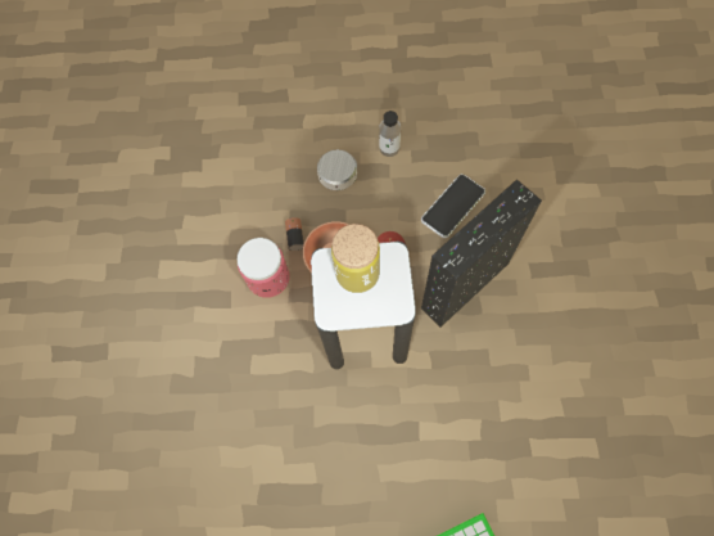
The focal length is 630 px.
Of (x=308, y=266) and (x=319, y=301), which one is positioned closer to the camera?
(x=319, y=301)

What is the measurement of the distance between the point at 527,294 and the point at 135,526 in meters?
0.854

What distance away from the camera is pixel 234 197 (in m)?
1.360

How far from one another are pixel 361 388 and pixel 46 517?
0.620 m

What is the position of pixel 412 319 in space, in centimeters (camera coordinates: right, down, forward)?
(8.5, 7.8, 96.0)

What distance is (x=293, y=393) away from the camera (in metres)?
1.205

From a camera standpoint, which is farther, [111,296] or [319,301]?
[111,296]

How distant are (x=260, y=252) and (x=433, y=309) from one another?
34.3 centimetres

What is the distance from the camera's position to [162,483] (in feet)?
3.786

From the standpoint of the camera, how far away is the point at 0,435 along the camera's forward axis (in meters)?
1.195

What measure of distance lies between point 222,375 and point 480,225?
57.6 cm

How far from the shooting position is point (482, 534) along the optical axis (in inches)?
42.99

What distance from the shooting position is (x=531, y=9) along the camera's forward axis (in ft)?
4.959

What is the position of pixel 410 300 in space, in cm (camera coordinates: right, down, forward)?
(8.1, 4.9, 97.0)

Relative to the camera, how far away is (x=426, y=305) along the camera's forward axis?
1.207 meters

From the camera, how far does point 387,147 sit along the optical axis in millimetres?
1347

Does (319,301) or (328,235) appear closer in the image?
(319,301)

